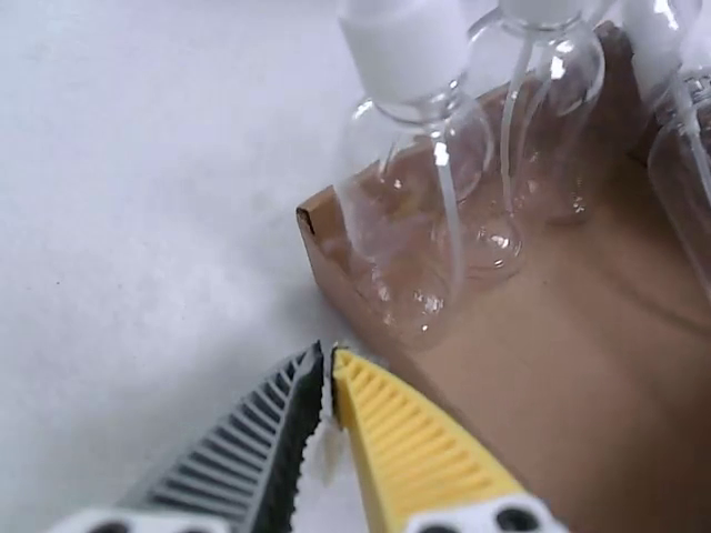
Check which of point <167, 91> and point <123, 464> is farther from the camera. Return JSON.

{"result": "point <167, 91>"}

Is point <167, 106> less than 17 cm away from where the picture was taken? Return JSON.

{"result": false}

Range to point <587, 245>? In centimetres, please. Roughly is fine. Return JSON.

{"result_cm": 19}

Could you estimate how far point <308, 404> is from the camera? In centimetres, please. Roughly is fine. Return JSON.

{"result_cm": 12}

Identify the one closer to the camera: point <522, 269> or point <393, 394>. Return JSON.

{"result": "point <393, 394>"}

